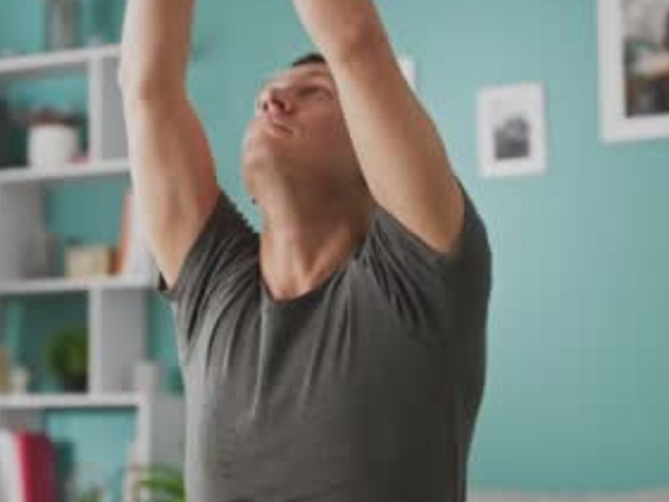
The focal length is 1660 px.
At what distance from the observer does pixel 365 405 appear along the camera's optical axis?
1017mm

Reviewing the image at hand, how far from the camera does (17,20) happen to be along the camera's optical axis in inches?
204

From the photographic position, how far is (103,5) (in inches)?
198

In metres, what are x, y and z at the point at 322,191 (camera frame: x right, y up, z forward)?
(-0.01, 0.04, 1.15)

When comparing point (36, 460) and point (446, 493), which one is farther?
point (36, 460)

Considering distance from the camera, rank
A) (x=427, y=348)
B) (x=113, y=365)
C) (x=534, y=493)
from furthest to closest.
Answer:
1. (x=113, y=365)
2. (x=534, y=493)
3. (x=427, y=348)

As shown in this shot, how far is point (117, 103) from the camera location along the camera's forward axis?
4827 millimetres

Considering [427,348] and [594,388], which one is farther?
[594,388]

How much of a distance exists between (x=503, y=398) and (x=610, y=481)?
34 cm

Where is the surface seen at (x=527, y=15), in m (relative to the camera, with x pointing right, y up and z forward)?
(0.50, 0.61, 4.32)

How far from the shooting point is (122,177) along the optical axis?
488 cm

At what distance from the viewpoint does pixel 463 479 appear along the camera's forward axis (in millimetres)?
1081

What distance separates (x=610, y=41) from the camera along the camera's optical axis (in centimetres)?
419

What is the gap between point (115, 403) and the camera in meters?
4.63

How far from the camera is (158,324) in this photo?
15.8 feet

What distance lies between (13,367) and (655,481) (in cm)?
201

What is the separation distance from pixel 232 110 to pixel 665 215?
1.29 metres

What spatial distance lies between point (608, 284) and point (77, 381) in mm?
1608

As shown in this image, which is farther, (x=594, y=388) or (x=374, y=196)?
(x=594, y=388)

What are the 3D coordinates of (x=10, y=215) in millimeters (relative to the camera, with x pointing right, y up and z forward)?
(-972, 107, 4935)

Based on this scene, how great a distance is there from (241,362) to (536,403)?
10.6ft

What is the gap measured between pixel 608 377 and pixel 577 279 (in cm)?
25

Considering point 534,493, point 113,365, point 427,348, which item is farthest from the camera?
point 113,365
